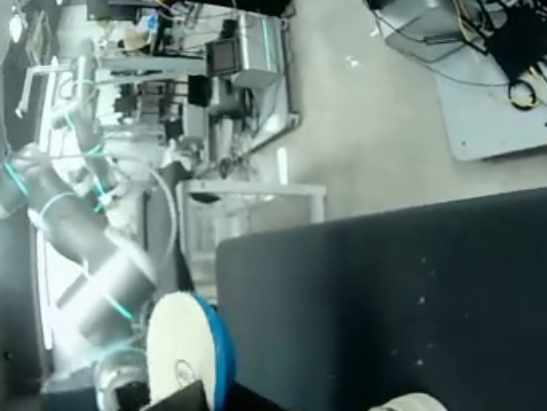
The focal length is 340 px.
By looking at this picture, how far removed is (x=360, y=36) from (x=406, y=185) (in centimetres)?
70.7

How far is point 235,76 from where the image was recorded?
1846 millimetres

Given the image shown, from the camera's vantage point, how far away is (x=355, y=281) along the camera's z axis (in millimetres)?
321

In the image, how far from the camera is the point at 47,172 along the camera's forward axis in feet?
1.59

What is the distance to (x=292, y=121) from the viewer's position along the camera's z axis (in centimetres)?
184.0

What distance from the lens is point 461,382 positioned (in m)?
0.19

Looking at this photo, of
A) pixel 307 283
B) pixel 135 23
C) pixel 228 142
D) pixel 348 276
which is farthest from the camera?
pixel 228 142

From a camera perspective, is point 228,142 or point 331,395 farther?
point 228,142

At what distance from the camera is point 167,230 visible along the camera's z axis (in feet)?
4.75

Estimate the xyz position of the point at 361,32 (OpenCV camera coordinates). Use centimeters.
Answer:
(41.5, -77.2, 133.9)

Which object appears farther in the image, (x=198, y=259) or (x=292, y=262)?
(x=198, y=259)

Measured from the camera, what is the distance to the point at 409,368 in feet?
0.80

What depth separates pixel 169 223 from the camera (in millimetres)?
1404

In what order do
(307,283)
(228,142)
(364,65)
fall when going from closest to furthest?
1. (307,283)
2. (364,65)
3. (228,142)

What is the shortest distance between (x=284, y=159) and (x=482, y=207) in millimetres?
1826

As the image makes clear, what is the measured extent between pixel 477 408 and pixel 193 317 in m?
0.21

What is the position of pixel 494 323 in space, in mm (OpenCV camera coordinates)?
(151, 67, 180)

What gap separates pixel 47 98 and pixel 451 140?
515.1cm

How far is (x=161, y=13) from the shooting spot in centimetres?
186.0

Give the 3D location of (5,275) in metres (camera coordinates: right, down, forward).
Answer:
(-3.751, 0.849, 3.622)

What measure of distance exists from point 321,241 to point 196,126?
2.99 m

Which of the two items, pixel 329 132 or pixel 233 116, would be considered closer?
pixel 329 132

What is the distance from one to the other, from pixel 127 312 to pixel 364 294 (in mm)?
305
